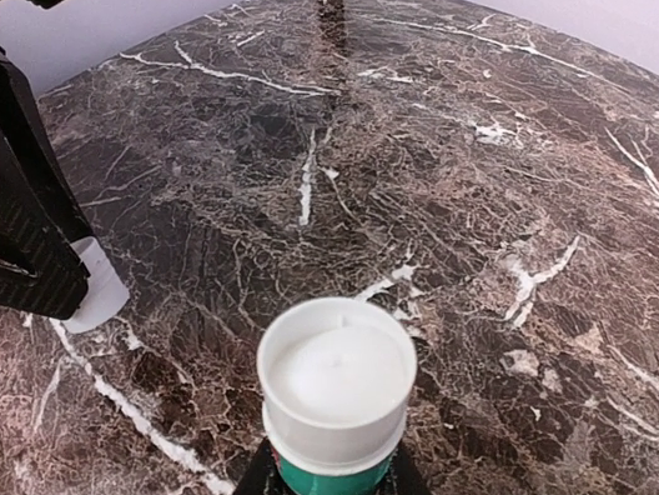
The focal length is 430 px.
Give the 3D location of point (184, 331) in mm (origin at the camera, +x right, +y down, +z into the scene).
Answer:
(-64, 38, 180)

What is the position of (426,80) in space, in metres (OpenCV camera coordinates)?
(0.075, -0.128, 0.307)

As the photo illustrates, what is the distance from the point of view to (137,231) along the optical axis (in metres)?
0.22

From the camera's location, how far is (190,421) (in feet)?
0.50

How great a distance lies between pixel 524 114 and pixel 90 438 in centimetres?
31.9

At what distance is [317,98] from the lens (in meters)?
0.30

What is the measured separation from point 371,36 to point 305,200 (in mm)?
231

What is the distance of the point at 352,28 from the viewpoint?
38.7cm

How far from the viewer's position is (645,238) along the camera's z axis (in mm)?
193

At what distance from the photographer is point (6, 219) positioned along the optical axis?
0.292 feet

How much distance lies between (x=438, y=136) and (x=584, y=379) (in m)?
0.17

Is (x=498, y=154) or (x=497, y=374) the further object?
(x=498, y=154)

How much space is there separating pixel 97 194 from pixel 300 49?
0.22 metres

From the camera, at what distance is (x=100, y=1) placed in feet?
1.28

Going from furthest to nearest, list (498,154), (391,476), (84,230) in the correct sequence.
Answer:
(498,154) > (84,230) > (391,476)

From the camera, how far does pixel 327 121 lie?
277 millimetres

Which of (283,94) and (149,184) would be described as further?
(283,94)

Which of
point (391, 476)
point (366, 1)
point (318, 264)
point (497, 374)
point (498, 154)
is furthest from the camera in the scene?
point (366, 1)

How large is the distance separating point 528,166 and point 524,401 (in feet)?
0.48

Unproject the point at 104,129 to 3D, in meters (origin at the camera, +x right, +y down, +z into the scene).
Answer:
(-0.182, -0.094, 0.303)

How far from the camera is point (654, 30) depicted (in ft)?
1.03

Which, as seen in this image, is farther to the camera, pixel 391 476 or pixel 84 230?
pixel 84 230

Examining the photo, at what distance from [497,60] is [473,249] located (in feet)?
0.73
